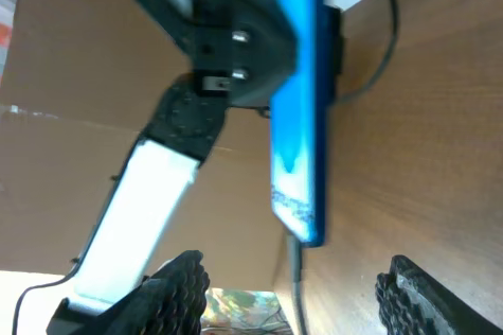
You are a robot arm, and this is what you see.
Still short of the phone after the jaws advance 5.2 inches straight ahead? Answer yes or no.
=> No.
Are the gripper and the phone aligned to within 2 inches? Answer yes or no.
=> Yes.
